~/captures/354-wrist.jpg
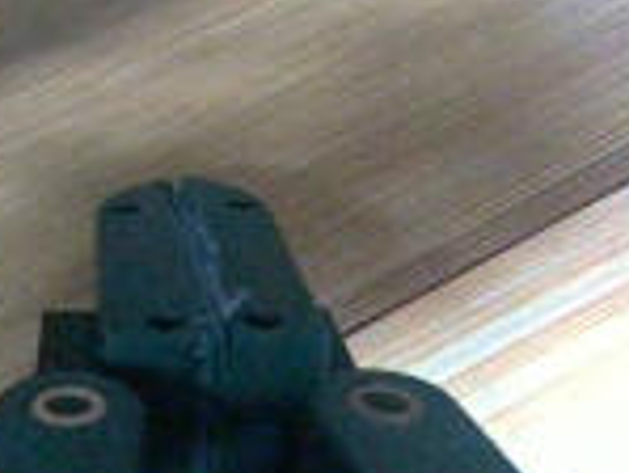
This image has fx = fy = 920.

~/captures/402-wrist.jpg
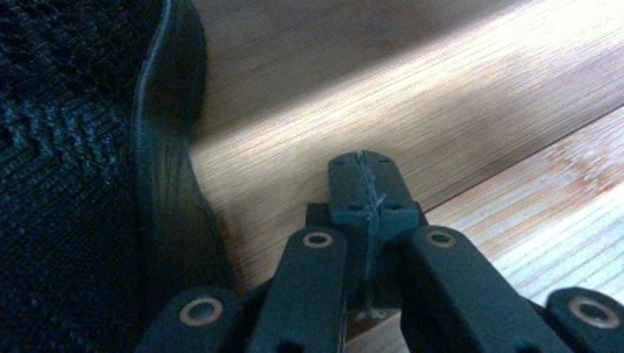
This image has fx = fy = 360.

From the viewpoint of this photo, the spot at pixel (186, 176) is 10.3 centimeters away.
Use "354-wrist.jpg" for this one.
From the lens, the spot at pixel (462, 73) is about 13.4 centimeters away.
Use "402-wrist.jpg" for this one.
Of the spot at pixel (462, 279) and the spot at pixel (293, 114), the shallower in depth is the spot at pixel (462, 279).
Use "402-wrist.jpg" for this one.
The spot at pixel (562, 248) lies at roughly 10.2 centimeters from the camera.
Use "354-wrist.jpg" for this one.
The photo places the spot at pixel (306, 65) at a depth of 13.2 centimeters.
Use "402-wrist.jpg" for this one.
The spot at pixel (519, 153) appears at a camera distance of 11.4 centimeters.
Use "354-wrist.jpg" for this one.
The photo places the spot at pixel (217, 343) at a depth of 7.6 centimeters.
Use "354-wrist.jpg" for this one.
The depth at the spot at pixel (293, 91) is 13.0 centimeters.
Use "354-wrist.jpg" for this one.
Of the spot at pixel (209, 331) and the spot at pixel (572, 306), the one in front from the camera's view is the spot at pixel (209, 331).
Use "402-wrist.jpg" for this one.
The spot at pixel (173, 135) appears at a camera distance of 10.9 centimeters.
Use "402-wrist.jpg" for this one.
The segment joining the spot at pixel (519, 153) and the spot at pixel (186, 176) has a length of 10.5 centimeters.
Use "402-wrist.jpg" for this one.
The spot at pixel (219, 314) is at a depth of 5.6 centimeters.
